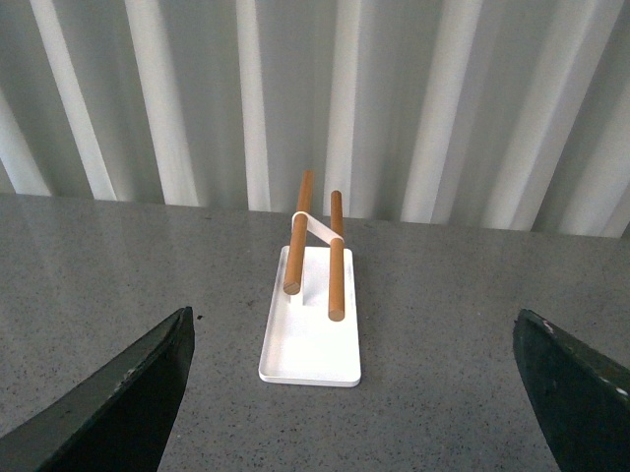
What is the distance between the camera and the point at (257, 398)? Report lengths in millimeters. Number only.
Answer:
388
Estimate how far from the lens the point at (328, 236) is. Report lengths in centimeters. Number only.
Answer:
42.7
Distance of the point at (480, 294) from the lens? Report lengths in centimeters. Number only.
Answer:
54.5
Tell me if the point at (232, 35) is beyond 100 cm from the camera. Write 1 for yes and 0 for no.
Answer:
0
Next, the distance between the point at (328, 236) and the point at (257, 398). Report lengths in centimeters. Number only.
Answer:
18.1
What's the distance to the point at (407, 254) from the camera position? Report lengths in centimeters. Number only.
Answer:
63.0
